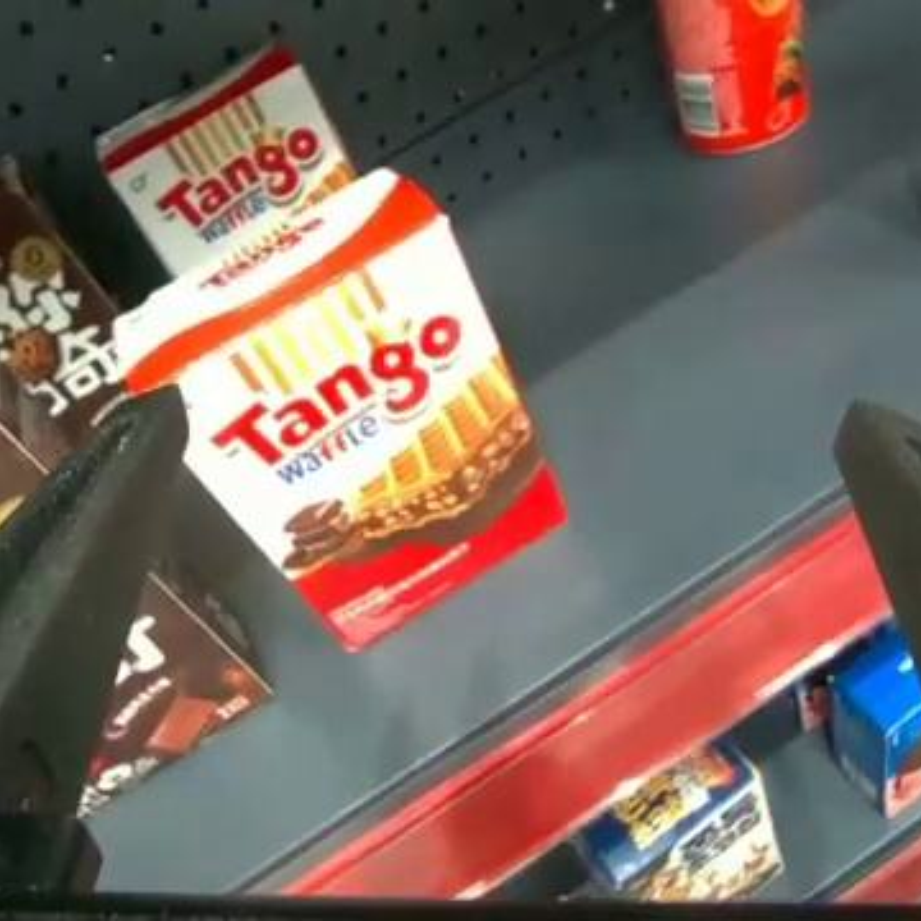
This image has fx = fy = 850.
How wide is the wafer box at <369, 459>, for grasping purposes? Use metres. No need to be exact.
0.10 metres
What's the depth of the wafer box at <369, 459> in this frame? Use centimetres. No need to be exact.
26 centimetres
